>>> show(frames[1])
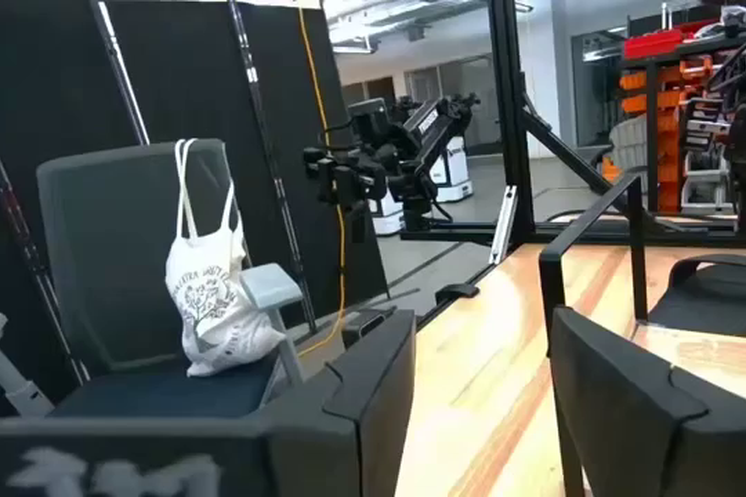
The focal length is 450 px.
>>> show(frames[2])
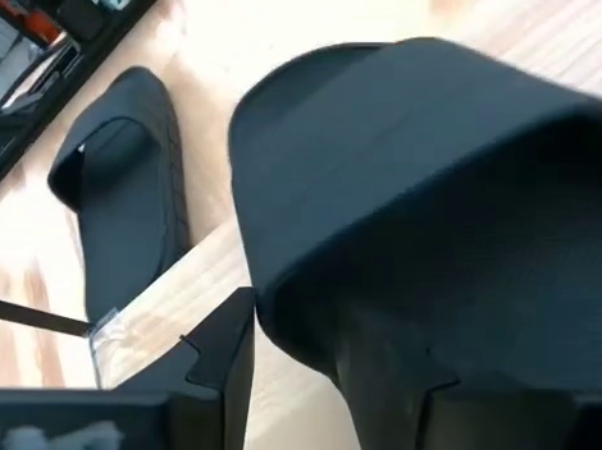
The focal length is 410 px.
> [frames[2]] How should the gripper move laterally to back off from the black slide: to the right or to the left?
Right.
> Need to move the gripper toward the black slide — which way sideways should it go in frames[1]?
Right.
